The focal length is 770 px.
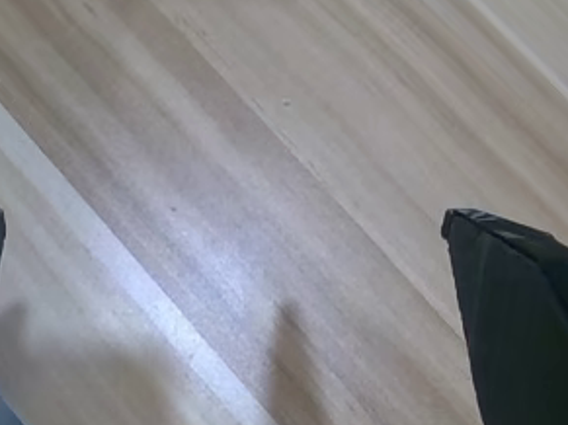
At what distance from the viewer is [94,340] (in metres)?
0.214

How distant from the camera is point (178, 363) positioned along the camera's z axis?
217 mm

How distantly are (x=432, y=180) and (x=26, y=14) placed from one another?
0.439 ft

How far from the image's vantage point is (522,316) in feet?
0.352

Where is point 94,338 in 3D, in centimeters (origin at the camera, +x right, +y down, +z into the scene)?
(-5.3, 3.5, 21.4)

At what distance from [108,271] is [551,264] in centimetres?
14.1

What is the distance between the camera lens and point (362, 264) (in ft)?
0.762

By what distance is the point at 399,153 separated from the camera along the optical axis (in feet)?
0.791

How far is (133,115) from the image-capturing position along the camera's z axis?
229 mm

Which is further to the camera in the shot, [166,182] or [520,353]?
[166,182]

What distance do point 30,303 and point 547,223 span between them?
154 millimetres

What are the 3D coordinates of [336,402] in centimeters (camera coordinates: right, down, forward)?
(1.4, 5.3, 22.3)

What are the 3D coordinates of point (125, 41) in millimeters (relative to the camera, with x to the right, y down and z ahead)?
(-49, -53, 233)

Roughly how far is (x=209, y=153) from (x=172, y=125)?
0.014 meters

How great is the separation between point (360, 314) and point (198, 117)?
0.245 ft

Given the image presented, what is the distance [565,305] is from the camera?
0.322 ft

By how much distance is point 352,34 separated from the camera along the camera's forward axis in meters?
0.246

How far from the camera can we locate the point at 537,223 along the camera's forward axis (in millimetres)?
244

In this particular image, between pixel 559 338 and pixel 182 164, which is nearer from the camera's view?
pixel 559 338

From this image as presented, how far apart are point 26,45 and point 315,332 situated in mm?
122

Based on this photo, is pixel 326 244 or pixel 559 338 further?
pixel 326 244
